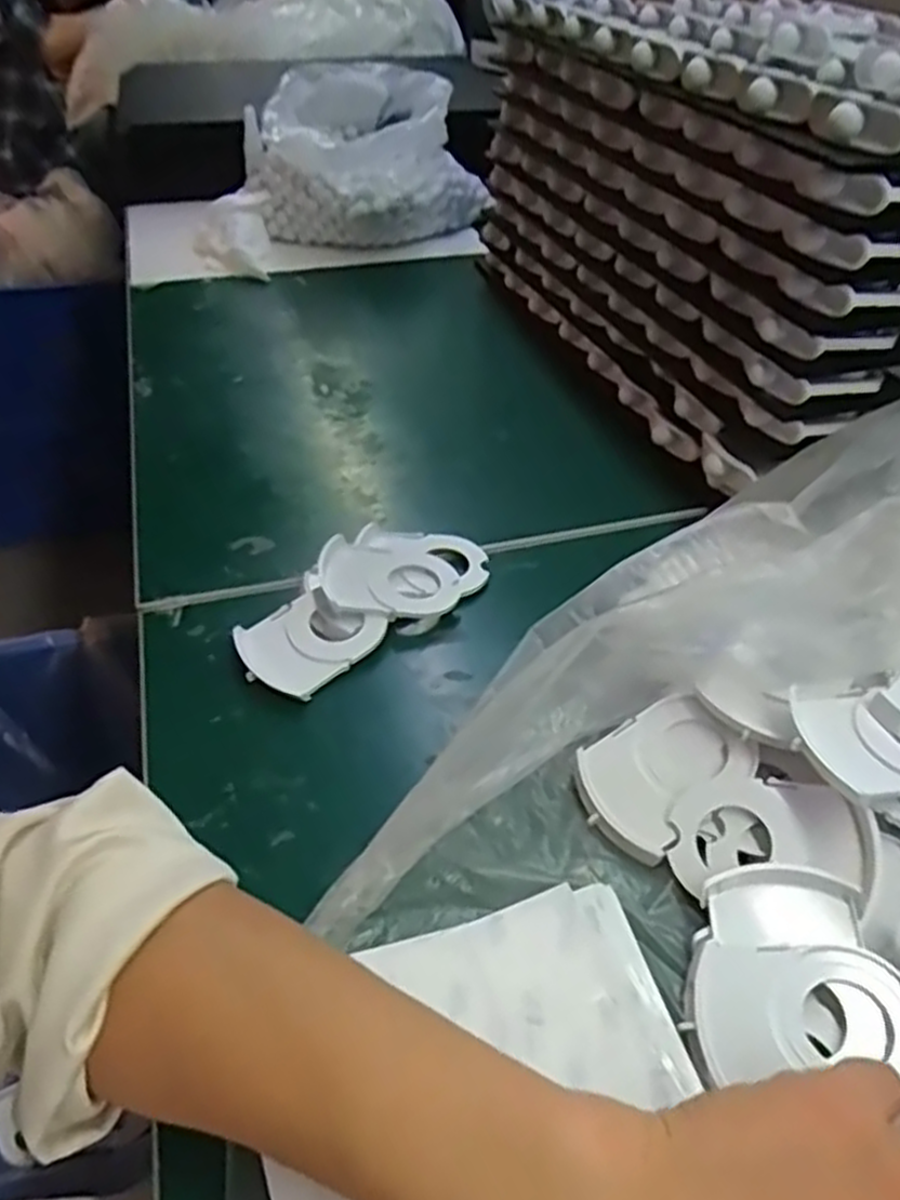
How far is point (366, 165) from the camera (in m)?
0.836
